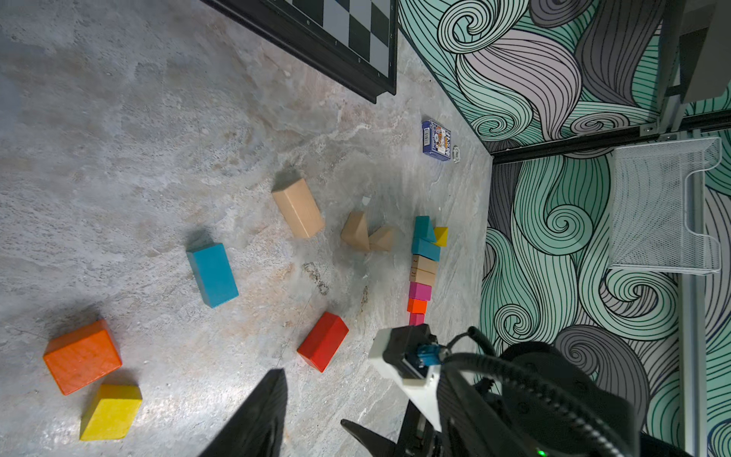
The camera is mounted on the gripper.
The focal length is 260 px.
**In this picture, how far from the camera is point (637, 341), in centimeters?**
59.6

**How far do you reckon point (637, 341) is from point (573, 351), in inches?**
5.0

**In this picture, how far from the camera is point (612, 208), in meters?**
0.600

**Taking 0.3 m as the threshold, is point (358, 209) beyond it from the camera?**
yes

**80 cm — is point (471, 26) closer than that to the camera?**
yes

